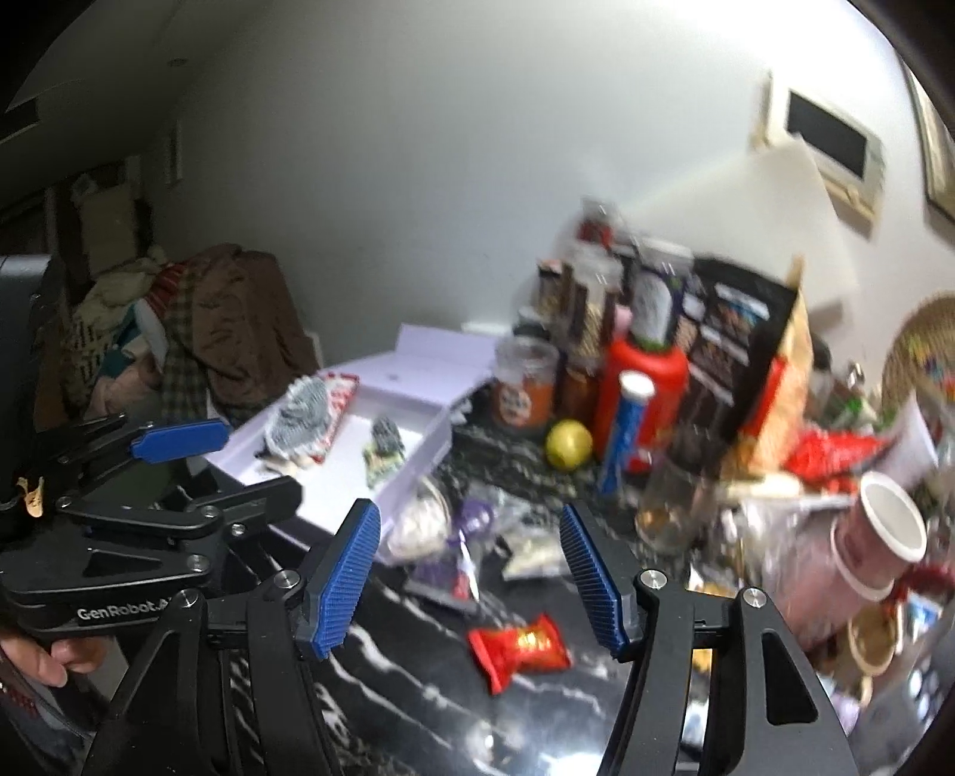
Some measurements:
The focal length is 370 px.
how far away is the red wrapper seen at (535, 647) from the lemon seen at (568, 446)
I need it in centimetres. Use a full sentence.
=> The 3D distance between the lemon seen at (568, 446) and the red wrapper seen at (535, 647) comes to 24 cm.
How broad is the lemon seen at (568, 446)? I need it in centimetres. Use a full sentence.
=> The width across the lemon seen at (568, 446) works out to 6 cm.
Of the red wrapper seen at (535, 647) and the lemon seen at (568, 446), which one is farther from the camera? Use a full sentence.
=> Comparing the red wrapper seen at (535, 647) and the lemon seen at (568, 446), the more distant object is the lemon.
